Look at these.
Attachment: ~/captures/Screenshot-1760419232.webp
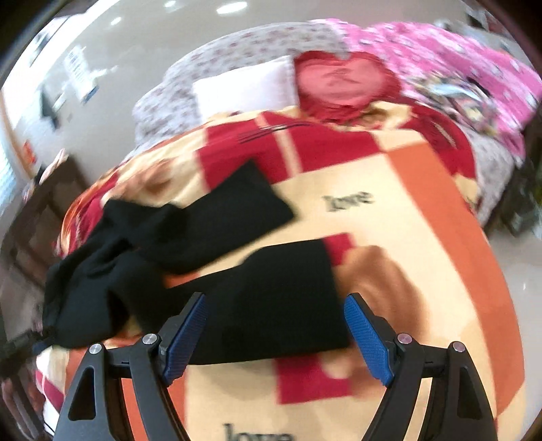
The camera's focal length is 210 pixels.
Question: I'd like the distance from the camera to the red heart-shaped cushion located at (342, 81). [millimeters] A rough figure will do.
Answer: around 563 millimeters

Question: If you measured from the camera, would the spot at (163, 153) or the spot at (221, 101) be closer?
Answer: the spot at (163, 153)

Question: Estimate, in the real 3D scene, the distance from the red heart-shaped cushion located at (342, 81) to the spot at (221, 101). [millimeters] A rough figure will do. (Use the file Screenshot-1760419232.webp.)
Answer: around 455 millimeters

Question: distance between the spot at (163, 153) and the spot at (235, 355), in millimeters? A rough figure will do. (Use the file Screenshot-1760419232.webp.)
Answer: around 459 millimeters

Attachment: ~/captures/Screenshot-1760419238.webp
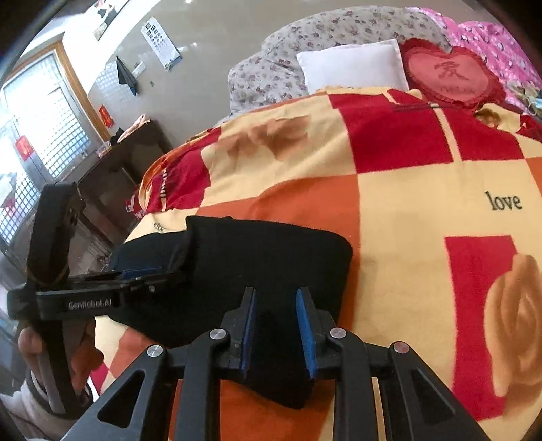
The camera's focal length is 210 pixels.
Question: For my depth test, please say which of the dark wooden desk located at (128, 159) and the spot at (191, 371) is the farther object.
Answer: the dark wooden desk located at (128, 159)

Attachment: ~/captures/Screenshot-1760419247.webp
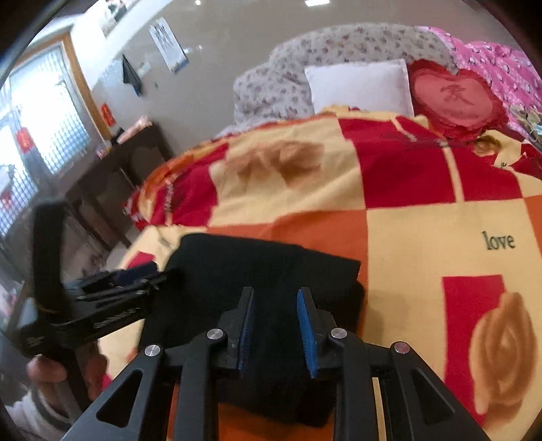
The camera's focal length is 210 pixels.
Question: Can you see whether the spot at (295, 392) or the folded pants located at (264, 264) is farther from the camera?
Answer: the folded pants located at (264, 264)

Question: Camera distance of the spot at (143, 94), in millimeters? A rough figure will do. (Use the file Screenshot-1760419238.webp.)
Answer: around 1186 millimeters

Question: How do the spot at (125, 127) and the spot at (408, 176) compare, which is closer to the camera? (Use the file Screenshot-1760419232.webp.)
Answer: the spot at (408, 176)

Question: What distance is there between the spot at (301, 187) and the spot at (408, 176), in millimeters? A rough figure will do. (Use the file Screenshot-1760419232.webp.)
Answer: around 142 millimeters

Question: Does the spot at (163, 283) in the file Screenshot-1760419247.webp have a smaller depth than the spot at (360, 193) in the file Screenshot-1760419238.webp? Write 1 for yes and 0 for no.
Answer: 1

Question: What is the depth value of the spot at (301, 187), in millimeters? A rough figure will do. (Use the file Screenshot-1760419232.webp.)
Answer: around 261 millimeters

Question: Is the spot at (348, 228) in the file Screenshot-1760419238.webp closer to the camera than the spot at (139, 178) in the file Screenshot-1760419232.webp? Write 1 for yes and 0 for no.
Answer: 1

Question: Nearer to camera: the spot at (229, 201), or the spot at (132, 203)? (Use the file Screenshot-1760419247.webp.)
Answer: the spot at (229, 201)

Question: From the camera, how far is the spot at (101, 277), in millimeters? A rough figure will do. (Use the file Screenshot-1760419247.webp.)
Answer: around 165 millimeters

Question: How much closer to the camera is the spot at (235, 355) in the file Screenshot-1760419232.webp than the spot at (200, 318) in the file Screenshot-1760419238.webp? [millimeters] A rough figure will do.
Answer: 23 millimeters

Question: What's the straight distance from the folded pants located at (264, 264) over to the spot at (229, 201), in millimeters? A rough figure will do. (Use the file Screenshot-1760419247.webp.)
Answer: around 213 millimeters

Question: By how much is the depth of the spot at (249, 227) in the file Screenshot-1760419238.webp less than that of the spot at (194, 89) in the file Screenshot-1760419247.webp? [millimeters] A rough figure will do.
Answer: 929 millimeters

